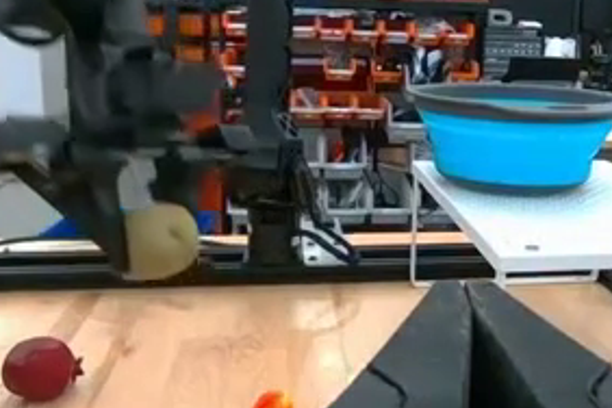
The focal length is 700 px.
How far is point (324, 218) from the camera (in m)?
0.83
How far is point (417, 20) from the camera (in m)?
2.31
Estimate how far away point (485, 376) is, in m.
0.08
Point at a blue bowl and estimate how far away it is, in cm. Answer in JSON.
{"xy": [515, 133], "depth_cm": 55.5}
